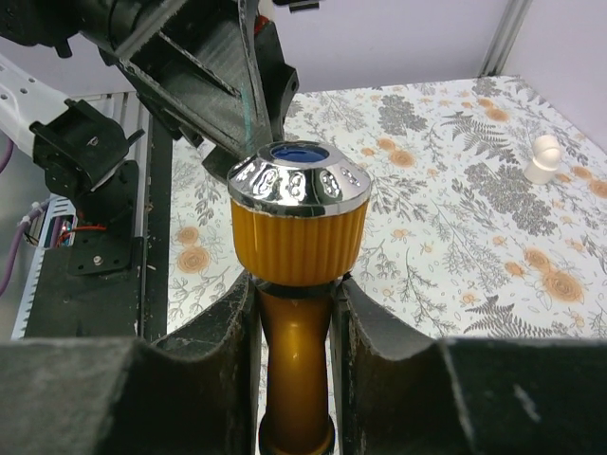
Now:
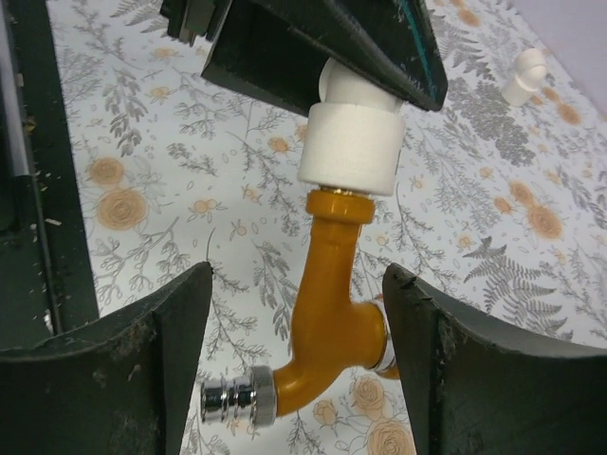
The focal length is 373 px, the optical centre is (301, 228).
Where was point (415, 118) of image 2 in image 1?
[432, 196]
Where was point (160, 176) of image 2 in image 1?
[222, 239]
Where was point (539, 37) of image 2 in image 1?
[572, 124]
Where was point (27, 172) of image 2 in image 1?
[141, 234]
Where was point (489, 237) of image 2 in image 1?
[496, 296]
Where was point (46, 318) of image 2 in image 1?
[135, 324]
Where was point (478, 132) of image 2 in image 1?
[495, 207]
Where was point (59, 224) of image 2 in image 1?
[154, 269]
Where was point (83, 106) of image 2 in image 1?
[181, 194]
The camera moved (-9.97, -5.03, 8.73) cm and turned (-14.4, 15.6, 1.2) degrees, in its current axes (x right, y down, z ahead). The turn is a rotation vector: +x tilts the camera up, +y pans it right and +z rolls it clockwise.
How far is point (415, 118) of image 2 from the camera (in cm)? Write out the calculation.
Match in image 1: (432, 196)
Lens distortion: small
Without the rotation = (432, 196) rotated by (14.4, -15.6, -1.2) degrees = (327, 100)
Parallax in x = 327 - 415 = -88 px
Pixels from centre = 327 - 301 = 26 px
Depth = (focal length * move right - pixels from centre * move ahead) / parallax = (373 * (-9.97) - 26 * 8.73) / (-88) = (-3718.81 - 226.98) / (-88) = -3945.79 / (-88) = 44.8 cm
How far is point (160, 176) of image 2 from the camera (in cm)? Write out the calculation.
Match in image 1: (222, 239)
Lens distortion: small
Without the rotation = (222, 239) rotated by (14.4, -15.6, -1.2) degrees = (101, 142)
Parallax in x = 101 - 160 = -59 px
Pixels from centre = 101 - 301 = -200 px
Depth = (focal length * move right - pixels from centre * move ahead) / parallax = (373 * (-9.97) - (-200) * 8.73) / (-59) = (-3718.81 - (-1746)) / (-59) = -1972.81 / (-59) = 33.4 cm
